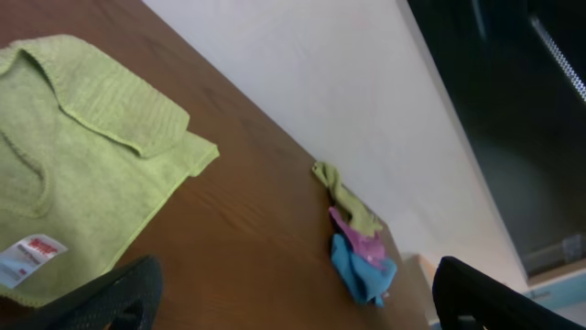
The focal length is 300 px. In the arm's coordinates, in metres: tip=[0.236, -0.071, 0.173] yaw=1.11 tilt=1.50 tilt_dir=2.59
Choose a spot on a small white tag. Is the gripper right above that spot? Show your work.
Small white tag: pixel (23, 258)
Spot straight below the gripper: below the image
Offset right in the image ~ -0.048 m
Offset up in the image ~ 0.065 m
Image right, in the arm's axes = (cos(yaw), sin(yaw)) = (cos(1.11), sin(1.11)) = (0.445, 0.896)
Image up, in the arm's axes = (-sin(yaw), cos(yaw)) = (-0.896, 0.445)
Move = offset right * image right + offset up * image up = -0.048 * (0.445, 0.896) + 0.065 * (-0.896, 0.445) = (-0.080, -0.014) m
Target = tip + move = (0.236, -0.071) + (-0.080, -0.014) = (0.156, -0.085) m
Length of the move = sqrt((-0.080)**2 + (-0.014)**2) = 0.081 m
Lined up (within 0.02 m)? 0.081 >= 0.02, so no
